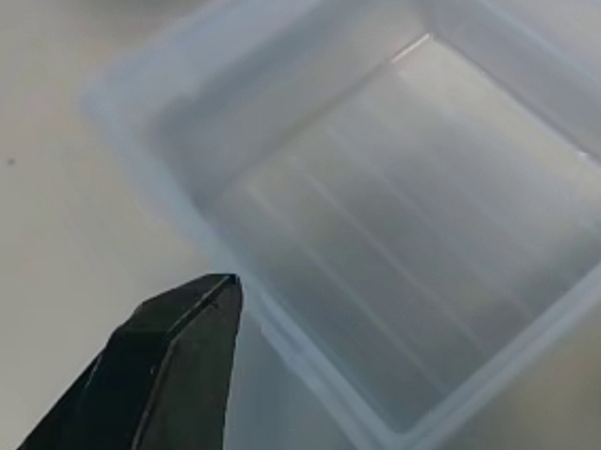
Judging by eye, the spot at pixel x=175, y=264 is 207 mm from the camera.
Between the spot at pixel x=449, y=446 and the spot at pixel x=211, y=100, the more distant from the lens is the spot at pixel x=211, y=100.
The distance from the camera to the spot at pixel x=268, y=15 is 218 mm.
Measured in 3D, the distance from the spot at pixel x=449, y=446 to the spot at pixel x=268, y=15 is 118 mm.
In this image, the depth of the spot at pixel x=366, y=215 is roughly 202 mm.
The Euclidean distance from the spot at pixel x=449, y=266 to the spot at pixel x=211, y=100 measures 75 mm.
Along the camera's viewing axis, the spot at pixel x=449, y=266 is 189 mm out.
